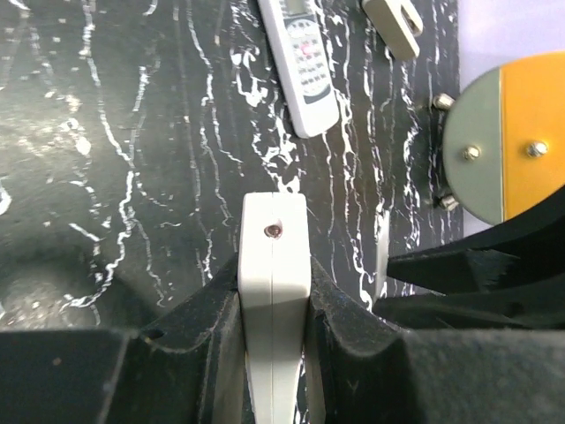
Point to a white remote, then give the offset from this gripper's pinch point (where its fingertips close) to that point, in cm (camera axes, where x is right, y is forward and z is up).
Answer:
[273,230], offset (0.0, -3.5, 1.3)

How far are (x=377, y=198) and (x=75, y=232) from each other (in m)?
0.33

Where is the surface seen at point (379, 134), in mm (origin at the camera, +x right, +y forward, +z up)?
(113, 449, 90)

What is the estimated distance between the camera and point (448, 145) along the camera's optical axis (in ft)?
1.82

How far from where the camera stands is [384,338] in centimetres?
7.4

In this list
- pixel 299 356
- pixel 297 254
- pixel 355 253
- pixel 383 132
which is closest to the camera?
pixel 297 254

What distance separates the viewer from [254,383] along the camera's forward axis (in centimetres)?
14.3

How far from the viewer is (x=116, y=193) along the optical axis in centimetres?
21.1

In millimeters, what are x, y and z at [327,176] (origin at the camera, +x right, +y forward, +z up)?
(44, 370, 34)

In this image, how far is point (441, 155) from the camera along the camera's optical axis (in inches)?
24.12

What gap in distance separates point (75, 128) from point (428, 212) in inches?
19.81

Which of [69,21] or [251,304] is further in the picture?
[69,21]

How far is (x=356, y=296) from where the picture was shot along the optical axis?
416mm

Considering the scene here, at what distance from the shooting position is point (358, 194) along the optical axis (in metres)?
0.41

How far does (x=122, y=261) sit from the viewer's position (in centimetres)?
21.5

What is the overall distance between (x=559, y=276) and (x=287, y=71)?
22.7cm

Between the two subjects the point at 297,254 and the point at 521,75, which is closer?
the point at 297,254

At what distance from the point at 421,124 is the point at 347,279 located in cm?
27.6
